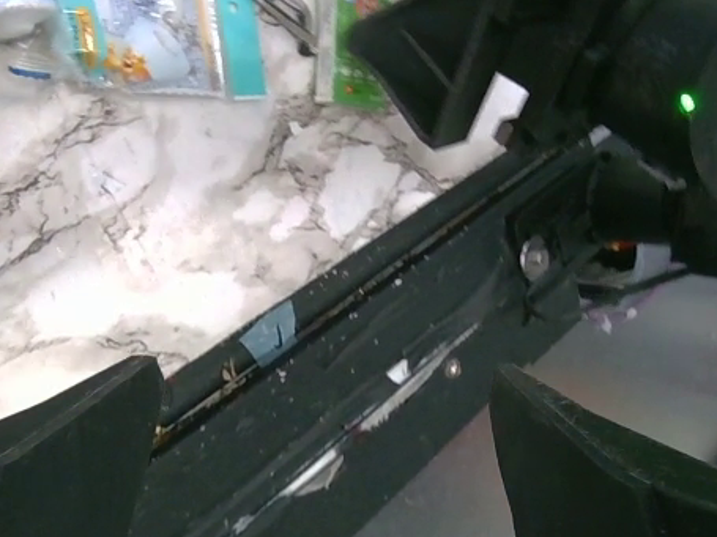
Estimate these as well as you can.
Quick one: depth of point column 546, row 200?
roughly 16.7 in

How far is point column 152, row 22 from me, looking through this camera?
roughly 9.5 in

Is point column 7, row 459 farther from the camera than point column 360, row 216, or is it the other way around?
point column 360, row 216

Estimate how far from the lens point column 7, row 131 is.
roughly 8.9 in

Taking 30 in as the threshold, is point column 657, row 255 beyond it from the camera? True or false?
false

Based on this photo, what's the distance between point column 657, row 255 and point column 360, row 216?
roughly 12.0 in

